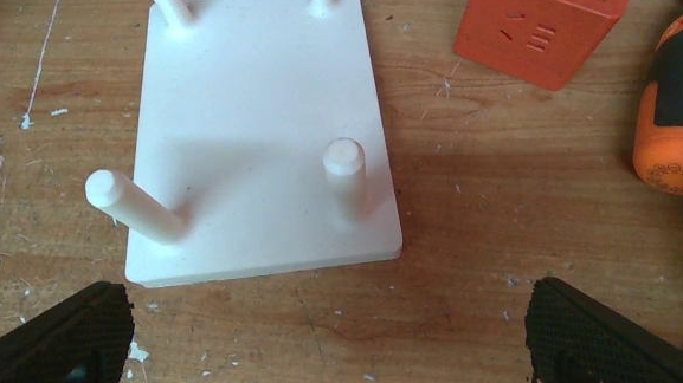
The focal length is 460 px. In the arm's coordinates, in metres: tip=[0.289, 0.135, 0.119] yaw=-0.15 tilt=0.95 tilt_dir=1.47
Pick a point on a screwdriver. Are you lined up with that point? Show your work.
Screwdriver: at (671, 128)
Spot straight below the gripper: (351, 343)
Offset right in the image: about 0.132 m
Offset up in the image: about 0.077 m
Image right, in the arm's axes = (cos(yaw), sin(yaw)) = (cos(-0.15), sin(-0.15)) = (0.989, -0.149)
Image up, in the arm's axes = (-sin(yaw), cos(yaw)) = (0.149, 0.989)
Move = offset right * image right + offset up * image up = 0.132 * (0.989, -0.149) + 0.077 * (0.149, 0.989) = (0.142, 0.056) m
Target = tip + move = (0.289, 0.135) + (0.142, 0.056) = (0.431, 0.191) m
Length of the move = sqrt(0.142^2 + 0.056^2) = 0.153 m
Lined up (within 0.02 m)? 0.153 >= 0.02, so no
